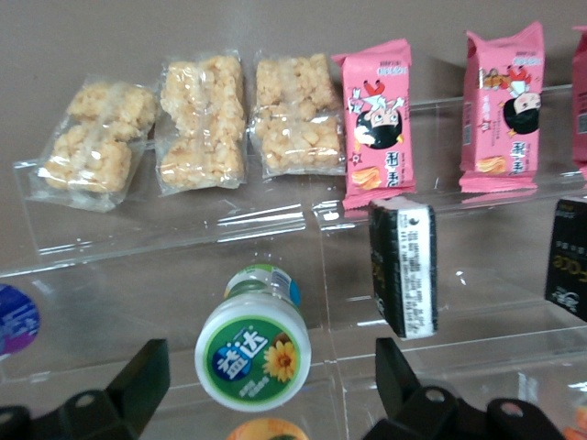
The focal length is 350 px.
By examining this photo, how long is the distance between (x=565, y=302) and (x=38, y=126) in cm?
43.3

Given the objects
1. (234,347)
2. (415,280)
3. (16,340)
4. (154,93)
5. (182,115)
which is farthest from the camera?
(154,93)

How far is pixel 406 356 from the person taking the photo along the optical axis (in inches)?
13.48

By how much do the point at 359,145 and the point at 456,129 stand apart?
0.12 metres

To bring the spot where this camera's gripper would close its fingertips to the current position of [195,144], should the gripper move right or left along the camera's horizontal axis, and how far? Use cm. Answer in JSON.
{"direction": "left", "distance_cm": 6.9}

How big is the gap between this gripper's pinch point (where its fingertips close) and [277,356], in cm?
1.7

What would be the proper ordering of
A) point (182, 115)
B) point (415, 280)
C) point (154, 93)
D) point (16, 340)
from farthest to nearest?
1. point (154, 93)
2. point (182, 115)
3. point (16, 340)
4. point (415, 280)

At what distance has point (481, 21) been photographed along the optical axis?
31.3cm

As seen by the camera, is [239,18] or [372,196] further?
[239,18]

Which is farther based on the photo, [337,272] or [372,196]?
[337,272]

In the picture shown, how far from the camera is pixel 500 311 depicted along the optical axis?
0.34 metres

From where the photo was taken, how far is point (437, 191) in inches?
12.94

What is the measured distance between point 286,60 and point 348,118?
0.08 m

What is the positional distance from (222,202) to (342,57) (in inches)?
6.20

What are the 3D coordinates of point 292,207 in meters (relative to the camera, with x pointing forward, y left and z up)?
(0.322, 0.005, 0.012)

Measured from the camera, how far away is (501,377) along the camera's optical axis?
34.7cm

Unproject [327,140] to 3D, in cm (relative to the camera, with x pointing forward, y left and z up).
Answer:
(26.5, -2.3, 6.0)

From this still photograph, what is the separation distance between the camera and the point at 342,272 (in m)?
0.33

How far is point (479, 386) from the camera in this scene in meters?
0.35

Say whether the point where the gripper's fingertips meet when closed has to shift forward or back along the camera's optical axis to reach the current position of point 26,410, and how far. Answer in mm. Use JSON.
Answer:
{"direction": "back", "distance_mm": 62}

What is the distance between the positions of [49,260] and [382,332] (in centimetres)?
31.9

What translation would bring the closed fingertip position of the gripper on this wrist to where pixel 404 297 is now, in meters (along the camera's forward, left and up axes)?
(0.039, -0.069, 0.011)

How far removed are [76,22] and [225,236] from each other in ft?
0.74

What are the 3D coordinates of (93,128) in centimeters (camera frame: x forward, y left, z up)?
(27.4, 16.0, 7.2)

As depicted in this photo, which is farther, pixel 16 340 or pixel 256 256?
pixel 256 256

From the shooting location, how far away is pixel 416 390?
100 mm

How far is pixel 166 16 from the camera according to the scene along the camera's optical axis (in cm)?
30.4
